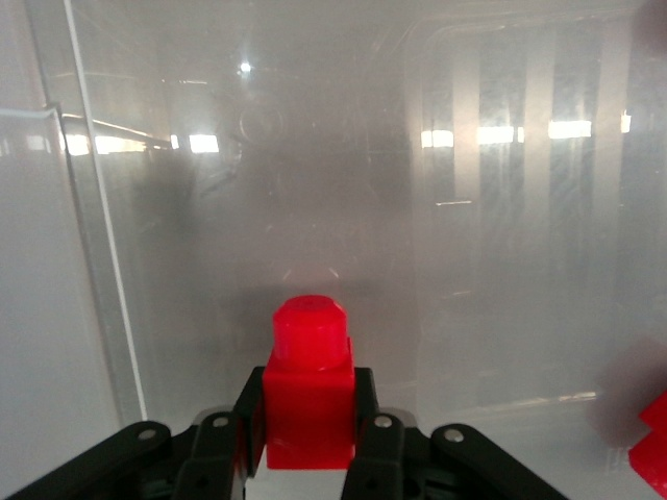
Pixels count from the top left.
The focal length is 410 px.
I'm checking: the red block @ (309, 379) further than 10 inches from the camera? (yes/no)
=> No
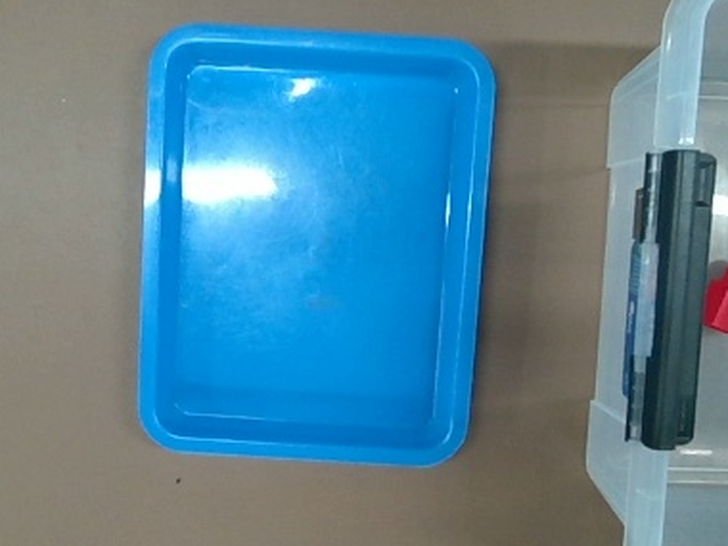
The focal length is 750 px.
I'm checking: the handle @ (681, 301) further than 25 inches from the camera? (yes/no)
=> No
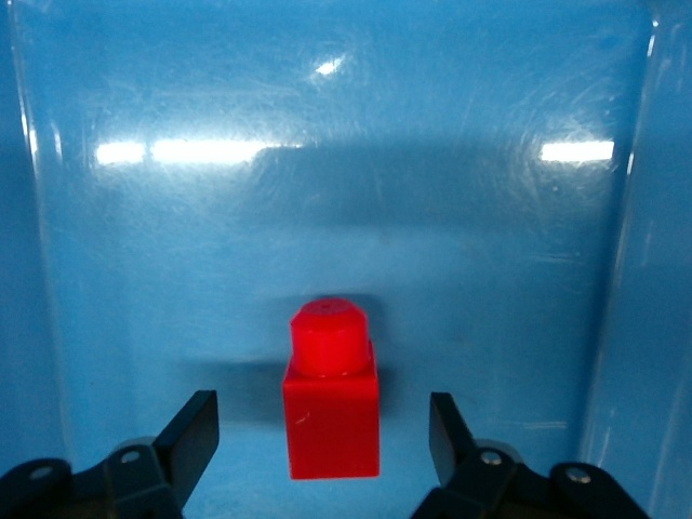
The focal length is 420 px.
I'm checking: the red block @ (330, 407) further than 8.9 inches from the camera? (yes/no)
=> No
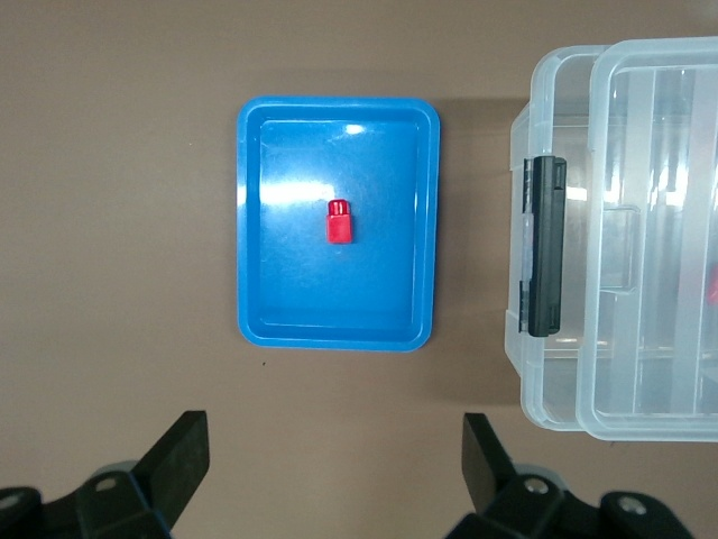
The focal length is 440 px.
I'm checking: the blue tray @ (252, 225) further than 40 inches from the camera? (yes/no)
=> No
